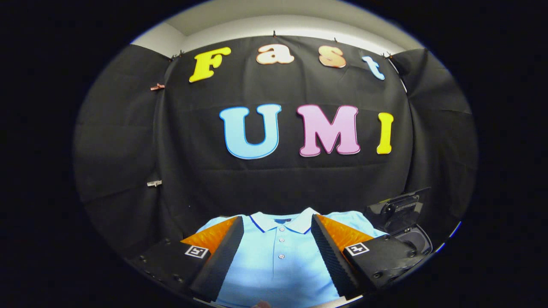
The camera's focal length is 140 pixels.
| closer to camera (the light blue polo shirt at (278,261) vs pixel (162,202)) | the light blue polo shirt at (278,261) |
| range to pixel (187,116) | 68.0 cm |
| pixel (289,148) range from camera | 73.3 cm |
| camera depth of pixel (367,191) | 73.8 cm |
